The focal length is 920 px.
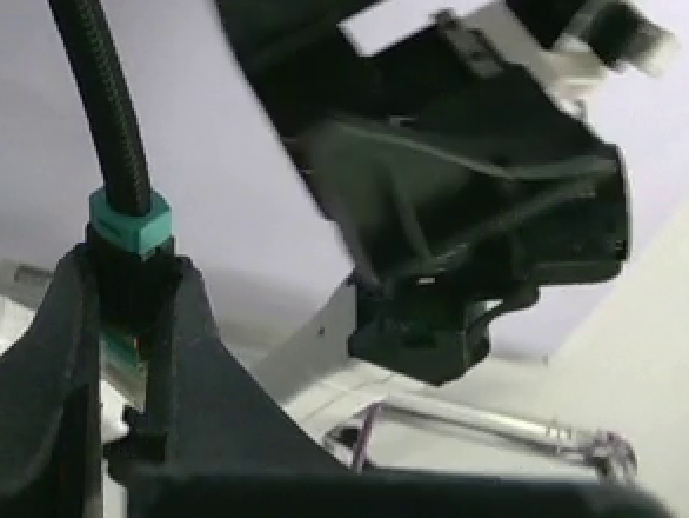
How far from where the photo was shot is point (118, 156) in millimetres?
119

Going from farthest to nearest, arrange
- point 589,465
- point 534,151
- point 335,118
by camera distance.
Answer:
1. point 589,465
2. point 534,151
3. point 335,118

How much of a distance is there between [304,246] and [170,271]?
854mm

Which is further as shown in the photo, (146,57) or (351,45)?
(146,57)

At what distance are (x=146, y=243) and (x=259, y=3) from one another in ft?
0.853

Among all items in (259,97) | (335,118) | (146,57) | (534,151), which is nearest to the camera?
(335,118)

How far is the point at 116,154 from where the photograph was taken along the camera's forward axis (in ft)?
0.390

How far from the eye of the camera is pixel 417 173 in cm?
33.1

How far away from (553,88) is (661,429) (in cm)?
100.4

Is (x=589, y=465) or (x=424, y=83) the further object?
(x=589, y=465)

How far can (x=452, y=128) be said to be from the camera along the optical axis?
0.360m

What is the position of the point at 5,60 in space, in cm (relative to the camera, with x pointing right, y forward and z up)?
(-30.3, 78.3, 17.8)

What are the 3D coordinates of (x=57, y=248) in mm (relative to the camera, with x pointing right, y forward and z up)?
(-301, 943, 10)

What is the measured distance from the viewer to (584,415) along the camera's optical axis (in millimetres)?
1270

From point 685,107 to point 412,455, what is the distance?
1.542 ft

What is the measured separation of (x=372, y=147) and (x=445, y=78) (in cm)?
10.6

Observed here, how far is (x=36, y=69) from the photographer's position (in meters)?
0.793

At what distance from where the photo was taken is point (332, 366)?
0.556 m

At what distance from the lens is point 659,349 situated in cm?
119.2

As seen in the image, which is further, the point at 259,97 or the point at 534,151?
the point at 259,97

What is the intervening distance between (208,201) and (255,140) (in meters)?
0.088

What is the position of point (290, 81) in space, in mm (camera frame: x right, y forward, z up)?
(-23, 392, 76)

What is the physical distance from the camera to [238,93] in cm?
84.5
